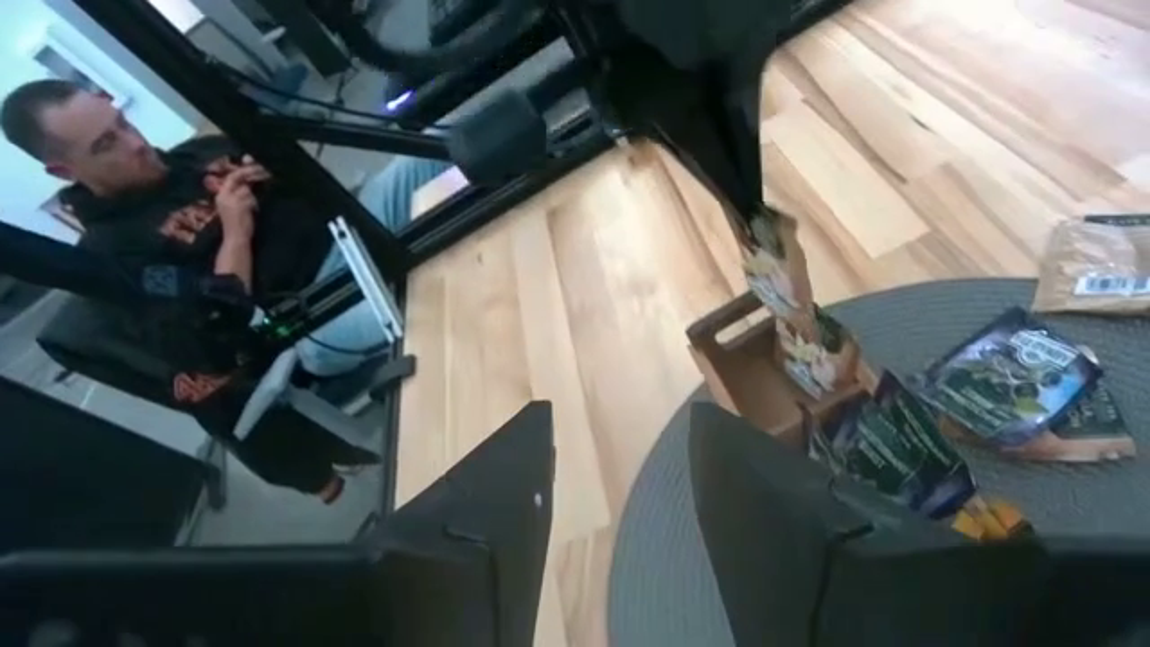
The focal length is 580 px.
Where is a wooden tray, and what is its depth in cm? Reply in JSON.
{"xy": [757, 392], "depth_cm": 37.5}
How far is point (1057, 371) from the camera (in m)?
0.284
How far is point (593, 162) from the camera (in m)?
0.652
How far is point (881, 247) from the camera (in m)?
0.400
